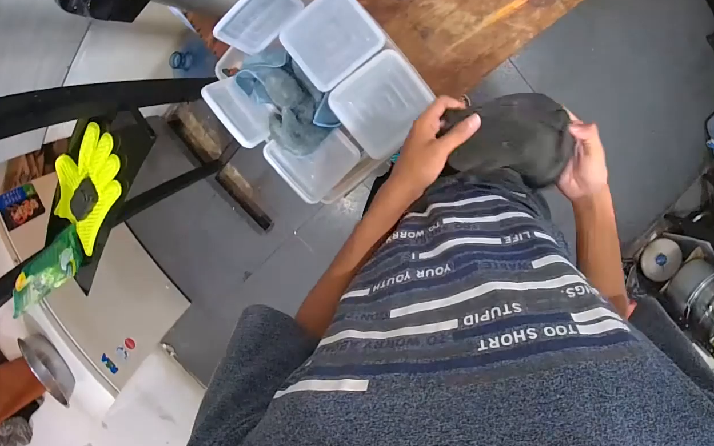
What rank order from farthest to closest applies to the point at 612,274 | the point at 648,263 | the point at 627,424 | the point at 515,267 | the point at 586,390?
1. the point at 648,263
2. the point at 612,274
3. the point at 515,267
4. the point at 586,390
5. the point at 627,424

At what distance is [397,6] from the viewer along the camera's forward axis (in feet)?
1.872

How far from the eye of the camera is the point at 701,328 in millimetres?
839

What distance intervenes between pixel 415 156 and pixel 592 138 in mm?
215

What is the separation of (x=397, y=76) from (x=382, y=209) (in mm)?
256

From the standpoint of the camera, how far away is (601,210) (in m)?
0.366

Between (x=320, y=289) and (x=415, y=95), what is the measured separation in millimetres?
336

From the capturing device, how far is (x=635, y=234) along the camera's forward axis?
1.379 metres

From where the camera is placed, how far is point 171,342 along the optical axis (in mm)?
1988

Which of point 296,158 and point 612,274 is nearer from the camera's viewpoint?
point 612,274

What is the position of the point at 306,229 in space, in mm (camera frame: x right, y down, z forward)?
(-229, 32, 1570)

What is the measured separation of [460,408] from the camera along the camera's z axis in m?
0.191

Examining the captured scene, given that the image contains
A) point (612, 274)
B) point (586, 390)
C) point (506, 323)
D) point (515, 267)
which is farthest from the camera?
point (612, 274)

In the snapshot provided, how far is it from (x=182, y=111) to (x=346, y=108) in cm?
127.9

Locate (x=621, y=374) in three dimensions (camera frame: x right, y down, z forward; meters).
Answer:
(0.162, 0.107, 0.165)

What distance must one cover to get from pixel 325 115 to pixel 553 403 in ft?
1.900

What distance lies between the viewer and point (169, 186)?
4.186ft

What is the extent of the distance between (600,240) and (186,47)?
1.195m

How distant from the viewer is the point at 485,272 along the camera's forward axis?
290 mm

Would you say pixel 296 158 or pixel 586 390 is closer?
pixel 586 390

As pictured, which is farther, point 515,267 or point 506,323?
point 515,267

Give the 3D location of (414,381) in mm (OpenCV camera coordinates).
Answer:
(34, 109, 222)

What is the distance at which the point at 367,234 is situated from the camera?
1.362 feet
